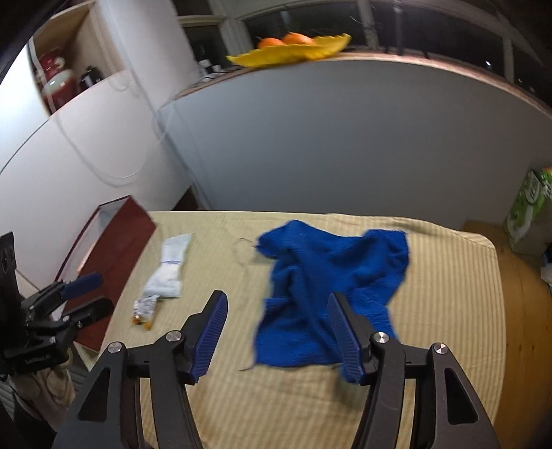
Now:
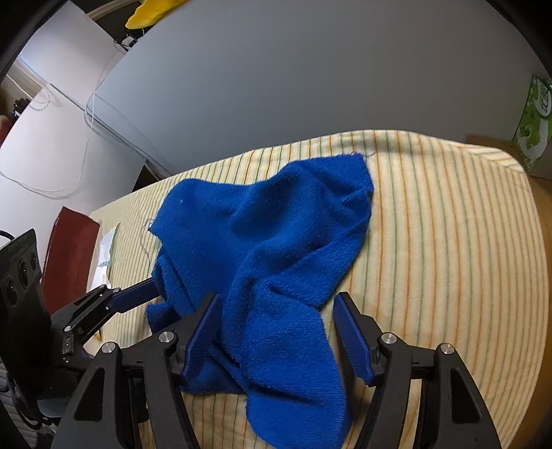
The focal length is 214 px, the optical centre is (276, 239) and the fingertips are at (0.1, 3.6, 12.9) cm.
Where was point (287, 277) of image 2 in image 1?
[369, 289]
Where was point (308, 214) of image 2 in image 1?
[380, 259]
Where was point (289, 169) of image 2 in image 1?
[372, 233]
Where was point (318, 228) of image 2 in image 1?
[384, 267]
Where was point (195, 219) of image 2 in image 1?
[310, 248]
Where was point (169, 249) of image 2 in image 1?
[303, 262]
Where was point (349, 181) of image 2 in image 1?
[398, 246]
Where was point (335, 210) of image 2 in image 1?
[391, 259]
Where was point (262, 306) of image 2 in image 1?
[359, 302]
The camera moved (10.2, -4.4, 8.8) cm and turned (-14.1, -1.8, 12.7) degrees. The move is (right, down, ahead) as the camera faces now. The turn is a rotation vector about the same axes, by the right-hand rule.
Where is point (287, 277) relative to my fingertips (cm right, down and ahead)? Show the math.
Match in image 1: (369, 289)
Lens distortion: too large to triangulate
Depth ≈ 12.0 cm
Right of the camera = (x - centre x) * depth / focal length = (287 - 276) * 12.0 / 214 = 0.6 cm
Down from the camera = (y - centre y) * depth / focal length = (277 - 239) * 12.0 / 214 = 2.1 cm
From the fingertips = (right, down, depth) - fingertips = (0.6, 2.1, 12.0) - (0.1, 3.6, 12.9) = (0.5, -1.5, -0.9) cm
Is that point where the fingertips would close? maybe
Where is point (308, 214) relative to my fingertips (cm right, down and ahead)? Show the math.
Match in image 1: (380, 259)
Lens distortion: too large to triangulate
Depth ≈ 12.4 cm
Right of the camera = (x - centre x) * depth / focal length = (308 - 276) * 12.4 / 214 = 1.9 cm
Down from the camera = (y - centre y) * depth / focal length = (214 - 239) * 12.4 / 214 = -1.4 cm
From the fingertips = (right, down, depth) - fingertips = (1.9, -1.4, 12.4) - (0.1, 3.6, 12.9) = (1.8, -5.0, -0.5) cm
Is that point where the fingertips would close? no
